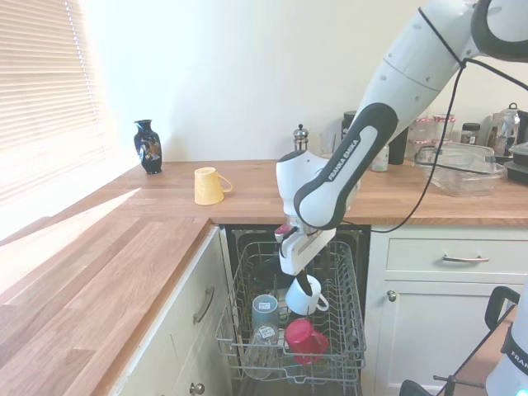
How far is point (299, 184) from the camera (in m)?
0.70
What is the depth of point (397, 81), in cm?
51.6
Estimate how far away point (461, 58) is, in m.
0.49
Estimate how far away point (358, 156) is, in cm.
54.9
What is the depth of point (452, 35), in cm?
46.8
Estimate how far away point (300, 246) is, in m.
0.75
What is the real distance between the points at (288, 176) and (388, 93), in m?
0.26
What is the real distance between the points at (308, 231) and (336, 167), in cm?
21.8
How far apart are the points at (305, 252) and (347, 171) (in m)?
0.27
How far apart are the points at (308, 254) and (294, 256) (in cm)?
5.6
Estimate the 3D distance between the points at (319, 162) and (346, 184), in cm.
13.7
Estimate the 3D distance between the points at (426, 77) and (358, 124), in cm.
11.9
